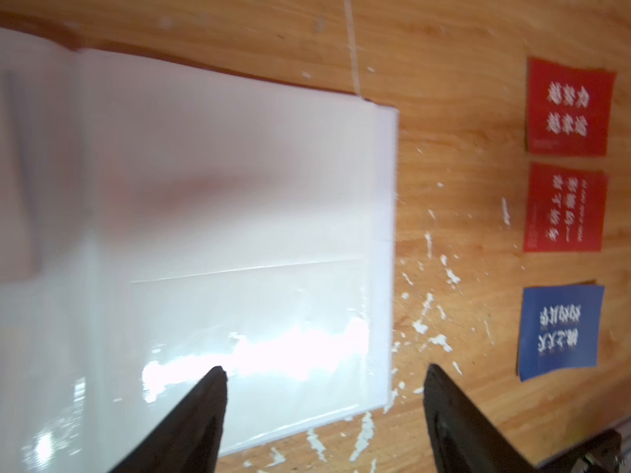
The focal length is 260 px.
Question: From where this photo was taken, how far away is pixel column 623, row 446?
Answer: The depth is 15.8in.

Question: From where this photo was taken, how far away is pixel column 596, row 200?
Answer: The depth is 12.9in.

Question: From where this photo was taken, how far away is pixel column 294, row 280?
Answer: The depth is 7.9in.

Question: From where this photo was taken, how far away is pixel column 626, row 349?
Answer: The depth is 15.1in.

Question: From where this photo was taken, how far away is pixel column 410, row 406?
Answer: The depth is 10.0in.

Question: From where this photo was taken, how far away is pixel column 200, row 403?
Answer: The depth is 3.1in.

